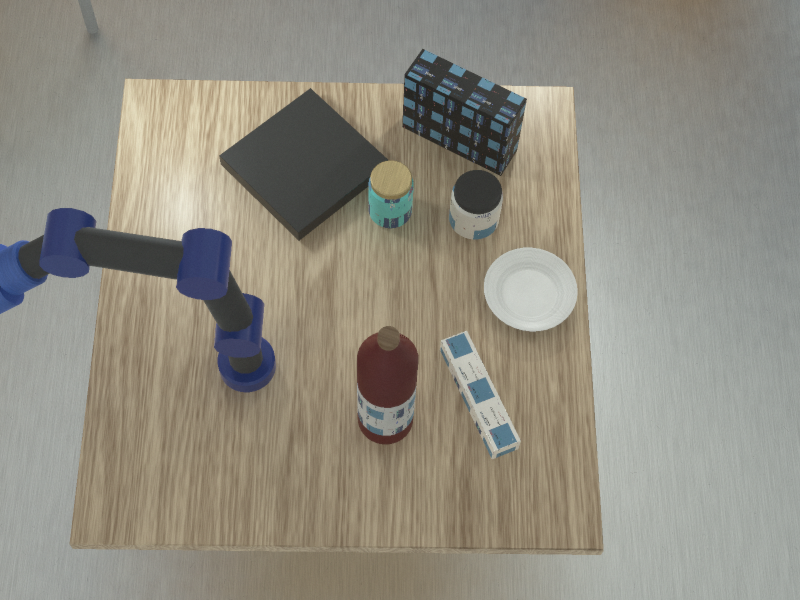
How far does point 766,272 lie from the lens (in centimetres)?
293.5

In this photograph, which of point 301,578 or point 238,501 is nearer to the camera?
point 238,501

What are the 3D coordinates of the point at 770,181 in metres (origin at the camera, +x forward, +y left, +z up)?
(3.041, -0.860, 0.275)

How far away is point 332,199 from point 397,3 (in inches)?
46.64

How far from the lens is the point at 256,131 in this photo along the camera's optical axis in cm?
226.6

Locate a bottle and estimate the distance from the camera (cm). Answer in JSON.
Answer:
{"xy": [386, 385], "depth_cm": 183.9}

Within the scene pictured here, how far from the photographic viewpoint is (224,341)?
1.924 metres

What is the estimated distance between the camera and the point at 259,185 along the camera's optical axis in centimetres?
221.8

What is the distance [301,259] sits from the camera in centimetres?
219.1

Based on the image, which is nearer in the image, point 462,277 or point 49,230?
point 49,230

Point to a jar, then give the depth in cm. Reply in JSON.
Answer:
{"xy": [476, 204], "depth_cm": 213.3}

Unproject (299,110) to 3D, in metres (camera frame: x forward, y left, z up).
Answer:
(2.287, 0.176, 0.331)

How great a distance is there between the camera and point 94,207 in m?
2.967

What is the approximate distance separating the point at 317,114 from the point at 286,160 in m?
0.108

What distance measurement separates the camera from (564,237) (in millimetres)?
2222

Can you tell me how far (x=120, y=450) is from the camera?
6.677 feet

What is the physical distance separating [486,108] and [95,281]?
3.716 feet

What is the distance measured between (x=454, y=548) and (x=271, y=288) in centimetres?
52.6
